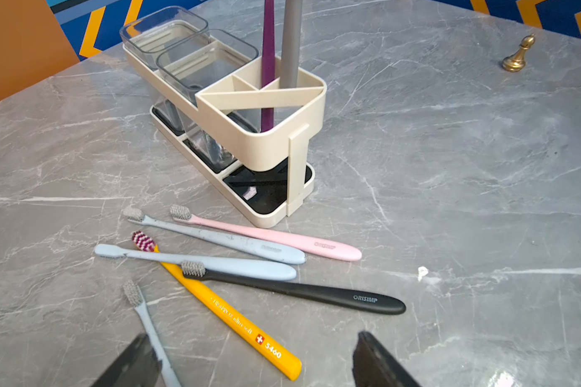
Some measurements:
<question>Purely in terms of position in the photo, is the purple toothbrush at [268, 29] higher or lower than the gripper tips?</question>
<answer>Higher.</answer>
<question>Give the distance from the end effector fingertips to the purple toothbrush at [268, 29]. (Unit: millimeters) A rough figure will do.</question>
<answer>212 millimeters.</answer>
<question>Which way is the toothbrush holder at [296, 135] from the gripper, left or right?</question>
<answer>Right.</answer>
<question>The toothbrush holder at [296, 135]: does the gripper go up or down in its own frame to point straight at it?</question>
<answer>Up.</answer>
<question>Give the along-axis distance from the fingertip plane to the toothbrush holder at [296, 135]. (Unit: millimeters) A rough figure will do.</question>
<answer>137 millimeters.</answer>
